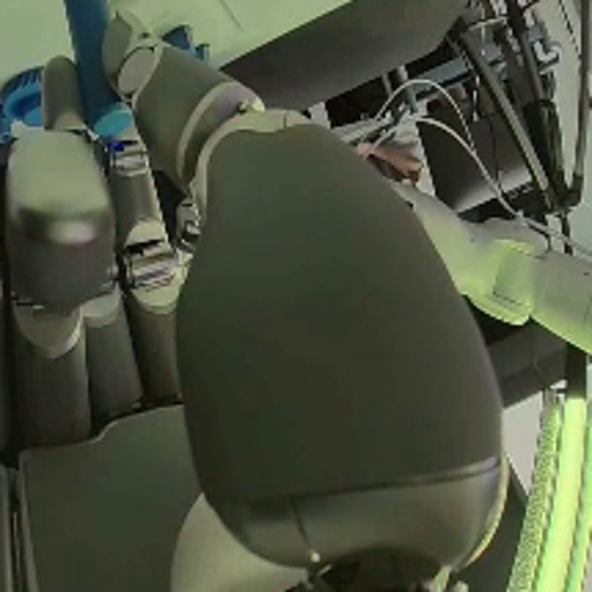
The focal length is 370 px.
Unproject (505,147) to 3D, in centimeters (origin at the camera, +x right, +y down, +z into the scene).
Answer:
(89.6, -43.9, 140.3)

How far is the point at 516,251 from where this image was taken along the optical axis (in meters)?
0.493

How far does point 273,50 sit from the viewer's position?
34.9 centimetres

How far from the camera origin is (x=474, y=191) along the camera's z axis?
1536 mm

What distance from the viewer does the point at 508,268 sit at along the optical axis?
1.638 feet

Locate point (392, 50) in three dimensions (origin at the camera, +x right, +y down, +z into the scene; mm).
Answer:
(166, -298, 530)

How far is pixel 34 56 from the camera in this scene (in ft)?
0.567

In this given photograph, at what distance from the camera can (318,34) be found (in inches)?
14.03

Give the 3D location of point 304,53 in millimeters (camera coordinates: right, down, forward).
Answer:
(17, -223, 395)

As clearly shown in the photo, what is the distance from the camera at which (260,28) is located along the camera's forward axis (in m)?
0.279

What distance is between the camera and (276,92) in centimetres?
49.9

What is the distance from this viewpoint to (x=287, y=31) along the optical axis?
30.8 cm
